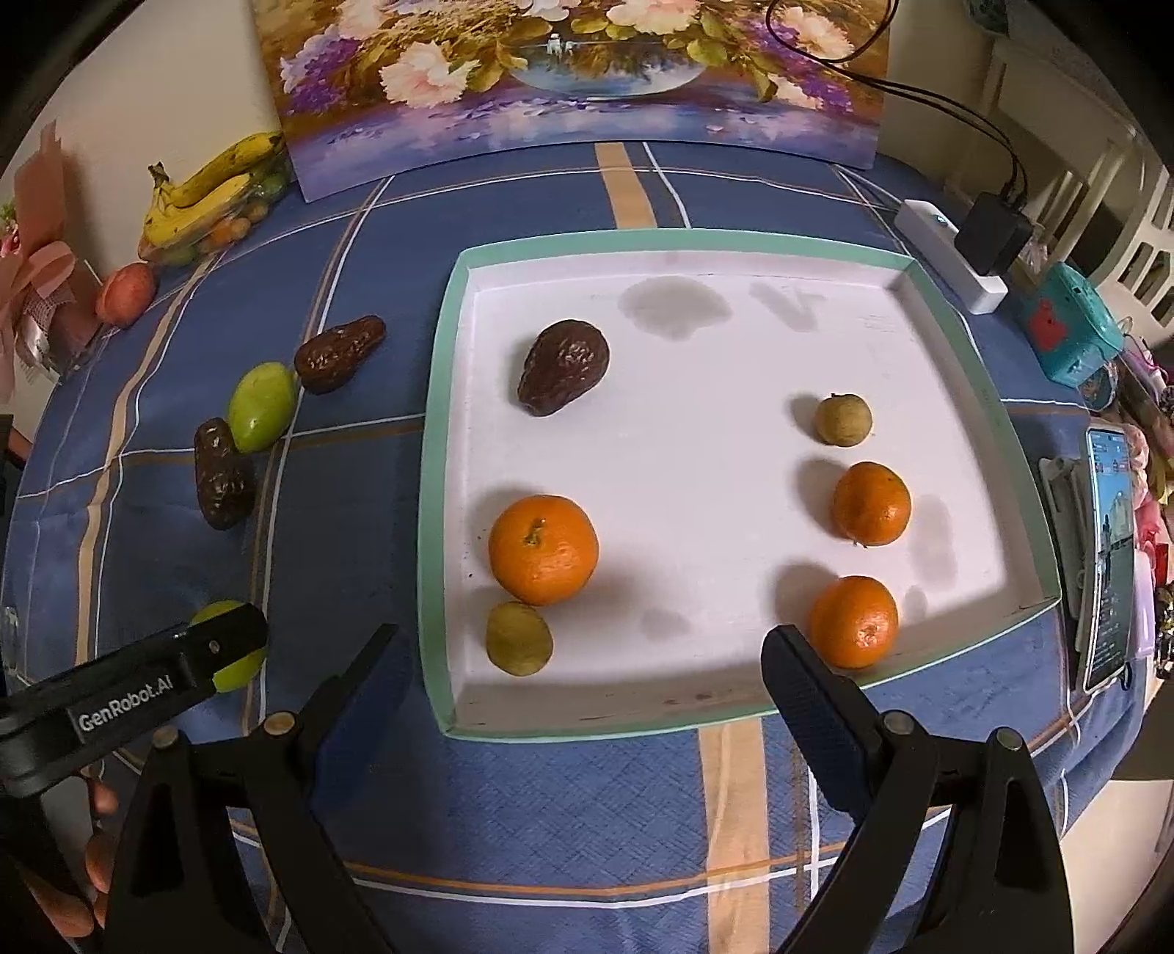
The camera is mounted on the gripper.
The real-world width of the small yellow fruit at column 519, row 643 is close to 23 mm.
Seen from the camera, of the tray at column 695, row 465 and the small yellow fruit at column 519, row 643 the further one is the tray.
